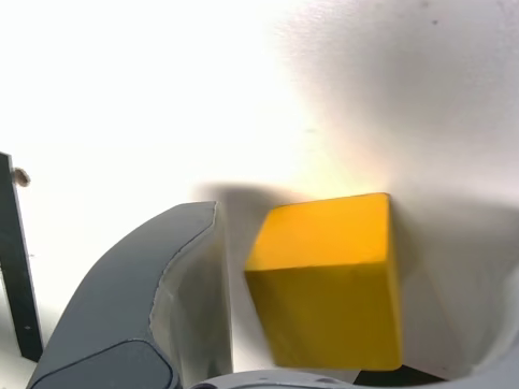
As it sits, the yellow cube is 4.3 centimeters tall.
